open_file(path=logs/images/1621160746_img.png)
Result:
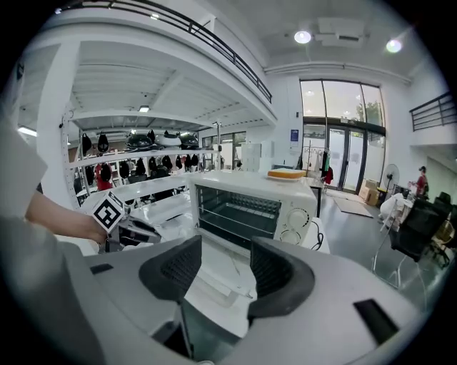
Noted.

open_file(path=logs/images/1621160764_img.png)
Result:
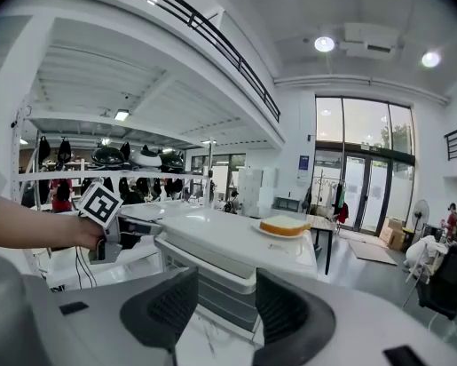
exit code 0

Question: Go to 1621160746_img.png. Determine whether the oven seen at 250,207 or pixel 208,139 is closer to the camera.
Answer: oven seen at 250,207

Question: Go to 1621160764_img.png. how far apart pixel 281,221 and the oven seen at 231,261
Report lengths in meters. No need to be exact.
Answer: 0.2

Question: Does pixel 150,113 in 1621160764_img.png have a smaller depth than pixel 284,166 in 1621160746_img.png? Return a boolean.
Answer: true

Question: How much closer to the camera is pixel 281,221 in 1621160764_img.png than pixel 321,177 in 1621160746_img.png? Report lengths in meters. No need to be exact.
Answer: 2.9

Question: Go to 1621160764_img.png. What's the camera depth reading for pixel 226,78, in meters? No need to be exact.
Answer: 1.8

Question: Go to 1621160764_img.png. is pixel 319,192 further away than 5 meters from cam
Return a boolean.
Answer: false

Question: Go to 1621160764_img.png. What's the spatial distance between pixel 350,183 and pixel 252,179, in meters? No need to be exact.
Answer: 3.2

